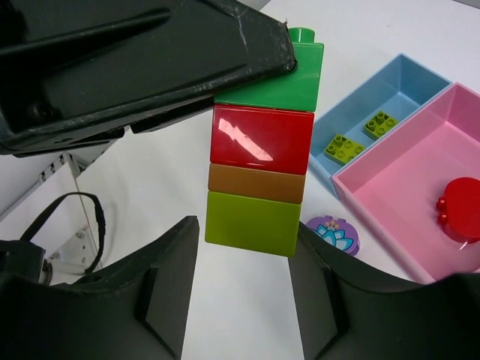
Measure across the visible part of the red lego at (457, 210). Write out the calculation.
Actual size: about 6.5 cm
Endpoints: (457, 178), (457, 241)
Size in the image = 241 - 178 = 63 px
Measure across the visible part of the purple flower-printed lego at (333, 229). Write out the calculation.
Actual size: about 6.1 cm
Endpoints: (314, 216), (359, 246)
Size in the image = sqrt((359 - 314)^2 + (246 - 216)^2) = 54 px
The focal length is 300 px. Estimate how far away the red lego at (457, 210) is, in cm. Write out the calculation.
Depth = focal length * actual size / size in the image = 300 * 6.5 / 63 = 31.0 cm
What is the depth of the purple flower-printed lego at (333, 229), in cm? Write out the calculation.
Depth = focal length * actual size / size in the image = 300 * 6.1 / 54 = 33.9 cm
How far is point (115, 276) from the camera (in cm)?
7.6
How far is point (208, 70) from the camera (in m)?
0.086
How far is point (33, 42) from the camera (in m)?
0.079
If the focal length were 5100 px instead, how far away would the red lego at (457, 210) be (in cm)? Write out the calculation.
Depth = focal length * actual size / size in the image = 5100 * 6.5 / 63 = 526.2 cm
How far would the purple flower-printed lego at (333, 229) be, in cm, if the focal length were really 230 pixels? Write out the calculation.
Depth = focal length * actual size / size in the image = 230 * 6.1 / 54 = 26.0 cm
